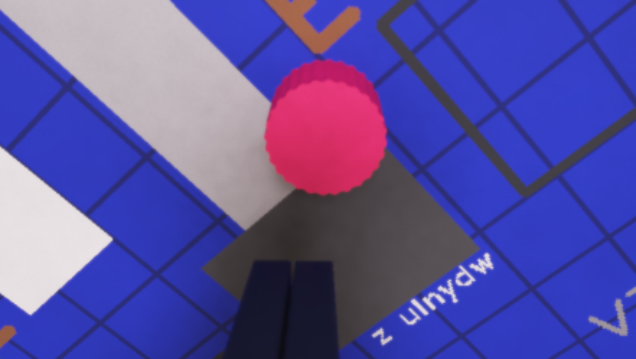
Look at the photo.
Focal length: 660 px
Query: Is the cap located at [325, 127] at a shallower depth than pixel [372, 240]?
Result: Yes.
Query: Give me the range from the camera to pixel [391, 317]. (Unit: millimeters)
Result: Roughly 253 millimeters from the viewpoint.
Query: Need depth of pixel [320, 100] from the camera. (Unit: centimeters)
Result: I'd estimate 19.3 centimeters.
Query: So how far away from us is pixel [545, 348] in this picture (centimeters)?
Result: Roughly 25.8 centimeters from the viewpoint.
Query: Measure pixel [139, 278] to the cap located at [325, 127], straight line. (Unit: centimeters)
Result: About 10.1 centimeters.
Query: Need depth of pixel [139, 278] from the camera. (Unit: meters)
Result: That's 0.247 meters.
